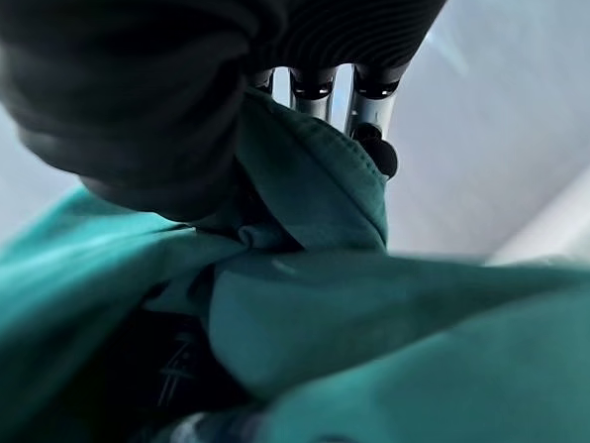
In camera coordinates, the spot at (466, 177) has a depth of 39.7 centimetres.
When the spot at (252, 248) and the spot at (392, 166) are compared by distance to the camera, the closer is the spot at (252, 248).
In camera coordinates, the spot at (112, 269) has a depth of 8.6 centimetres.
From the viewpoint of this photo, the spot at (327, 63) is 9.7 centimetres away.
From the look of it, the spot at (129, 262) is 8.8 centimetres from the camera.
